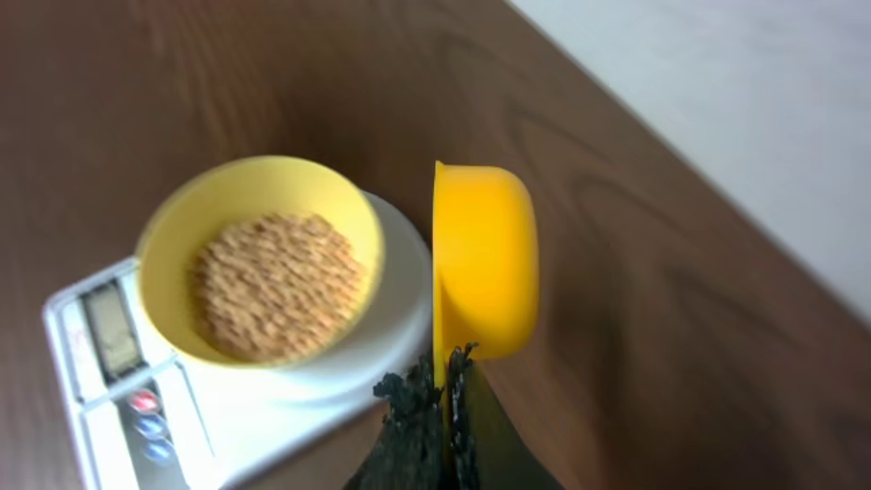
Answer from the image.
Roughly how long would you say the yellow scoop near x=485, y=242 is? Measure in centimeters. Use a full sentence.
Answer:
The real-world length of the yellow scoop near x=485, y=242 comes to approximately 5 cm.
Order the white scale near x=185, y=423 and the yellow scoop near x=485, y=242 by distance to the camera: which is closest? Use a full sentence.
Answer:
Comparing the white scale near x=185, y=423 with the yellow scoop near x=485, y=242, the nearer to the camera is the yellow scoop.
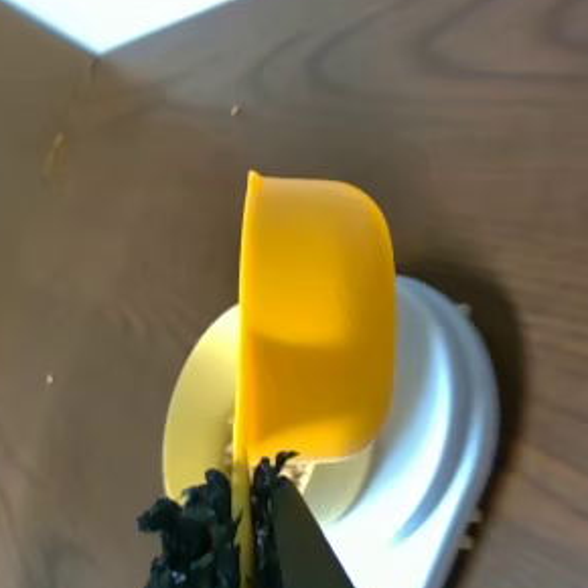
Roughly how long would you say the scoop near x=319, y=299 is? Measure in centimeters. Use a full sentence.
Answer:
The real-world length of the scoop near x=319, y=299 comes to approximately 6 cm.
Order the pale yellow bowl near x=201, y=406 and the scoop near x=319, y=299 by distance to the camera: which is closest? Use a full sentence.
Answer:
Comparing the pale yellow bowl near x=201, y=406 with the scoop near x=319, y=299, the nearer to the camera is the scoop.
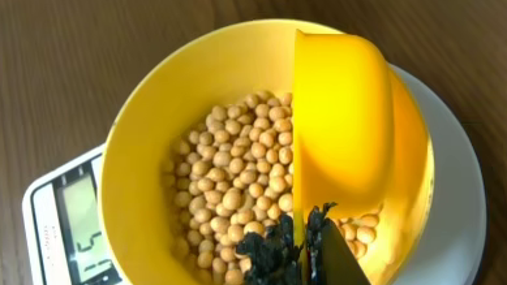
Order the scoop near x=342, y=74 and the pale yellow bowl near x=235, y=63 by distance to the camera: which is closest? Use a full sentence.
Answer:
Comparing the scoop near x=342, y=74 with the pale yellow bowl near x=235, y=63, the nearer to the camera is the scoop.
